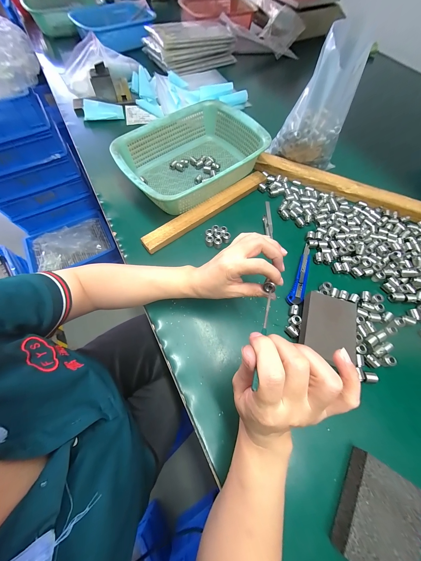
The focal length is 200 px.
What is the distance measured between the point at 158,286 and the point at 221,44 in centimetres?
93.8

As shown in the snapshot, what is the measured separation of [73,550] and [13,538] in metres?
0.040

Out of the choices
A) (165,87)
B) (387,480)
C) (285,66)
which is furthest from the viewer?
(285,66)

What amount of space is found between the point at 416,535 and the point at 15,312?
49.4 centimetres

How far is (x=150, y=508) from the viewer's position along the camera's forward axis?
2.356ft

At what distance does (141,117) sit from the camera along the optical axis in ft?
1.952

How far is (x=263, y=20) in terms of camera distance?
0.813 metres

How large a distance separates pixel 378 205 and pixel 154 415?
25.00 inches

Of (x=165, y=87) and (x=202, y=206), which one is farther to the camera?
(x=165, y=87)

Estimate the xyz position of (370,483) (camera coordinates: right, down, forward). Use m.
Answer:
(0.185, 0.234, 0.230)

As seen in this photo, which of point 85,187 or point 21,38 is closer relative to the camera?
point 21,38

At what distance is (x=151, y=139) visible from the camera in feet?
1.486

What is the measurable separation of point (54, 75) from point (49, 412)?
118.1 cm

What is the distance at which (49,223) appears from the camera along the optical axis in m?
1.028

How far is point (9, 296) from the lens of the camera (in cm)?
22.8

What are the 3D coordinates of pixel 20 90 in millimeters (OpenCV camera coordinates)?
(-637, -637, 666)

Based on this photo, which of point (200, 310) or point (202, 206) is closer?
point (200, 310)

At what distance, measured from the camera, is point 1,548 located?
4.64 inches

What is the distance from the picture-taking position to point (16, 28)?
663mm

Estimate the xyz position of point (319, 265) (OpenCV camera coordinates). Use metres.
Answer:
(0.212, -0.028, 0.384)

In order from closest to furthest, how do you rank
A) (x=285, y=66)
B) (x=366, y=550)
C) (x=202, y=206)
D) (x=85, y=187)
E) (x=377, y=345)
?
(x=366, y=550), (x=377, y=345), (x=202, y=206), (x=285, y=66), (x=85, y=187)

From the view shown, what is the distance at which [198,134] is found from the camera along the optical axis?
512mm

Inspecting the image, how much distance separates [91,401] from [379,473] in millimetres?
346
